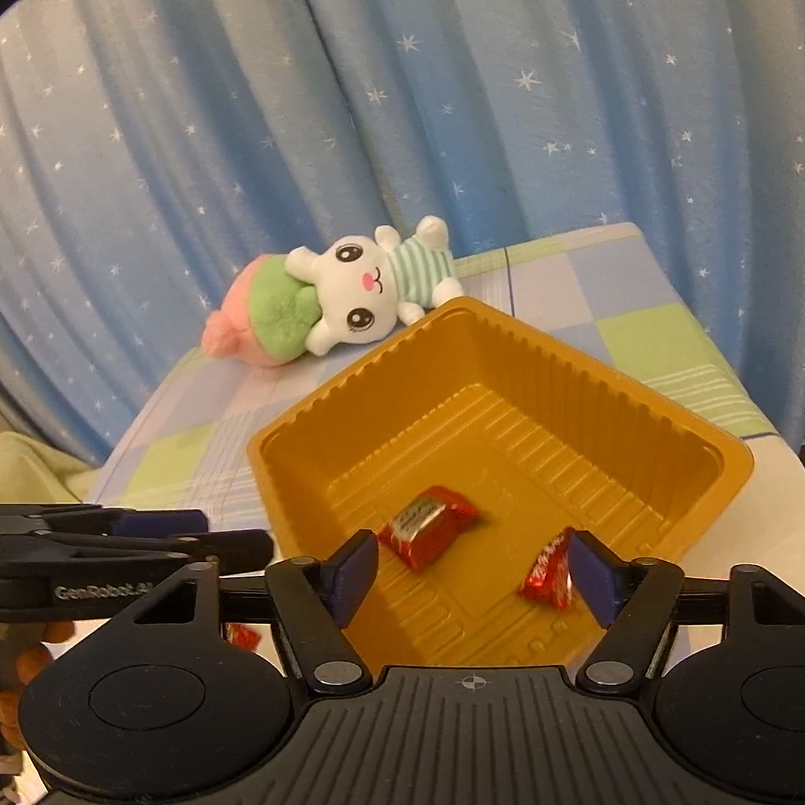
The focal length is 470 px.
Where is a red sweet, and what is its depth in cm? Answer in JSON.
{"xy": [428, 526], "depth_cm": 26.8}
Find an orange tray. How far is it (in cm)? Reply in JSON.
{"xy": [475, 404], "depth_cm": 37.6}
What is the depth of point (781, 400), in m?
0.785
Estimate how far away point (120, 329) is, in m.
0.787
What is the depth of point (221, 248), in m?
0.676
